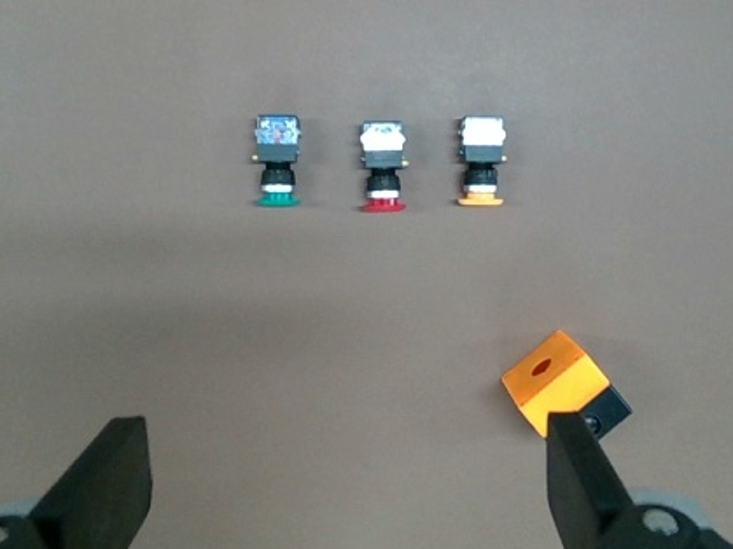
- What's the minimum gripper opening that fits around the orange block at (557, 378)?
- approx. 2.7 in
- Give the depth of the orange block at (557, 378) relative to the camera.
- approx. 21.6 in
